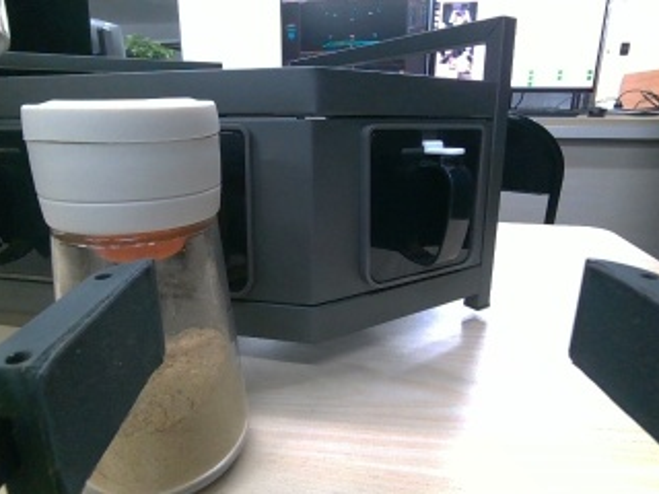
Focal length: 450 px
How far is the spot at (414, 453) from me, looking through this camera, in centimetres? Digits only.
18.6
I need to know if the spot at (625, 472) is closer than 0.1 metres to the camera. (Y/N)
N
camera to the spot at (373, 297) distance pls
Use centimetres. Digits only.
24.0
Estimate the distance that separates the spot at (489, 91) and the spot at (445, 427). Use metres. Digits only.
0.181
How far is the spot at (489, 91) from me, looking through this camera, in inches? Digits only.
10.0
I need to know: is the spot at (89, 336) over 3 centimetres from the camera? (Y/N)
Y
